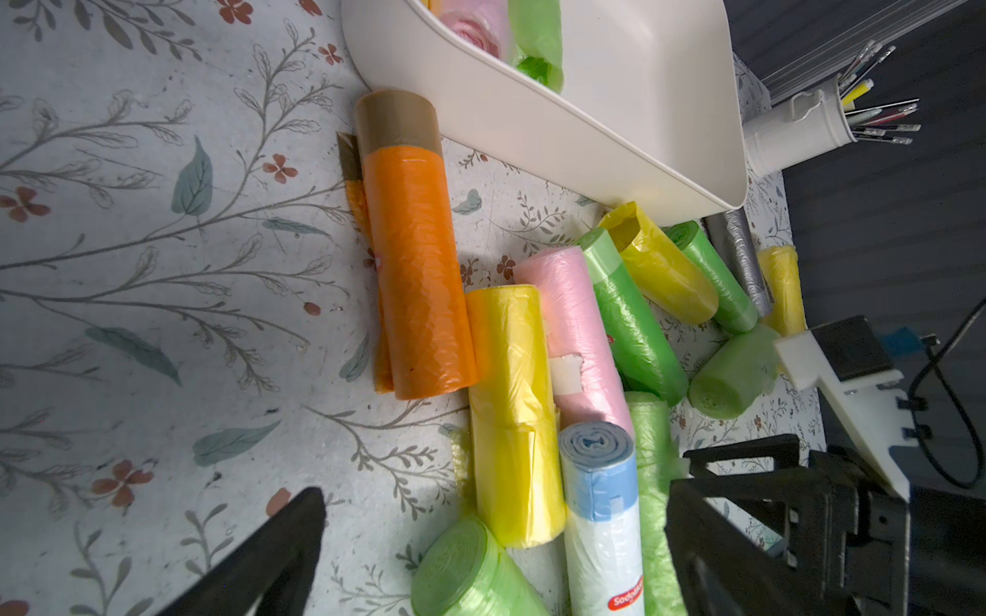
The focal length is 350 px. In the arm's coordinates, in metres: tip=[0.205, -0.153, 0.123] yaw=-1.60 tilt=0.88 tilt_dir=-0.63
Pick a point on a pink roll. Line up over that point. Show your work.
Pink roll: at (587, 386)
Spot straight below the gripper: (376, 449)
Gap right in the image ≈ 0.116 m
Gap up in the image ≈ 0.030 m
Image right, in the arm's axes = (cos(yaw), sin(yaw)) = (cos(-1.60), sin(-1.60)) = (-0.029, -1.000)
Image up, in the arm's axes = (-sin(yaw), cos(yaw)) = (1.000, -0.029)
Move = gap right * image right + gap up * image up = 0.116 * (-0.029, -1.000) + 0.030 * (1.000, -0.029) = (0.027, -0.117) m
Goal = tip + move = (0.205, -0.153) + (0.027, -0.117) = (0.232, -0.270) m
Length of the move = sqrt(0.027^2 + (-0.117)^2) = 0.120 m
Lined up already (within 0.02 m)? 0.120 >= 0.02, so no
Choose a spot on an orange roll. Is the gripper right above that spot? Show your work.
Orange roll: at (422, 298)
Spot straight below the gripper: (376, 449)
Gap right in the image ≈ 0.006 m
Gap up in the image ≈ 0.070 m
Image right, in the arm's axes = (cos(yaw), sin(yaw)) = (cos(-1.60), sin(-1.60)) = (-0.029, -1.000)
Image up, in the arm's axes = (-sin(yaw), cos(yaw)) = (1.000, -0.029)
Move = gap right * image right + gap up * image up = 0.006 * (-0.029, -1.000) + 0.070 * (1.000, -0.029) = (0.070, -0.008) m
Goal = tip + move = (0.205, -0.153) + (0.070, -0.008) = (0.275, -0.161) m
Length of the move = sqrt(0.070^2 + (-0.008)^2) = 0.070 m
Lined up (within 0.02 m)? 0.070 >= 0.02, so no
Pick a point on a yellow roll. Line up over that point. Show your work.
Yellow roll: at (672, 283)
Spot straight below the gripper: (376, 449)
Gap right in the image ≈ 0.231 m
Gap up in the image ≈ 0.112 m
Image right, in the arm's axes = (cos(yaw), sin(yaw)) = (cos(-1.60), sin(-1.60)) = (-0.029, -1.000)
Image up, in the arm's axes = (-sin(yaw), cos(yaw)) = (1.000, -0.029)
Move = gap right * image right + gap up * image up = 0.231 * (-0.029, -1.000) + 0.112 * (1.000, -0.029) = (0.105, -0.234) m
Goal = tip + move = (0.205, -0.153) + (0.105, -0.234) = (0.310, -0.387) m
Length of the move = sqrt(0.105^2 + (-0.234)^2) = 0.256 m
Lined up already (within 0.02 m)? 0.256 >= 0.02, so no
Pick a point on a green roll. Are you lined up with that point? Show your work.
Green roll: at (648, 366)
Spot straight below the gripper: (376, 449)
Gap right in the image ≈ 0.194 m
Gap up in the image ≈ 0.045 m
Image right, in the arm's axes = (cos(yaw), sin(yaw)) = (cos(-1.60), sin(-1.60)) = (-0.029, -1.000)
Image up, in the arm's axes = (-sin(yaw), cos(yaw)) = (1.000, -0.029)
Move = gap right * image right + gap up * image up = 0.194 * (-0.029, -1.000) + 0.045 * (1.000, -0.029) = (0.039, -0.195) m
Goal = tip + move = (0.205, -0.153) + (0.039, -0.195) = (0.244, -0.348) m
Length of the move = sqrt(0.039^2 + (-0.195)^2) = 0.199 m
Lined up (within 0.02 m)? 0.199 >= 0.02, so no
